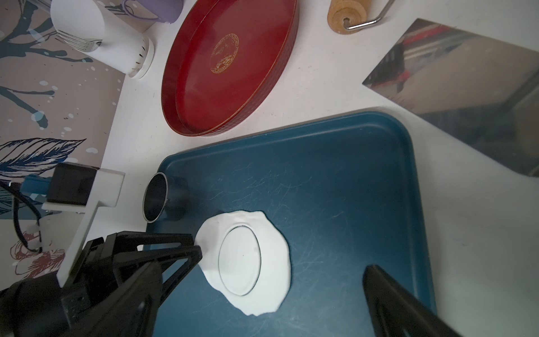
The red plate @ (231, 50) is on the left or the right of the end effector?
left

Is the blue tray @ (328, 176) positioned to the left or right of the gripper in this frame?
right

Determine if the end effector, advanced 670mm along its pointing direction, would still be short of the red plate @ (231, 50). (yes/no)
No.

To point my fingers straight at the red plate @ (231, 50), up or down in my image?
up

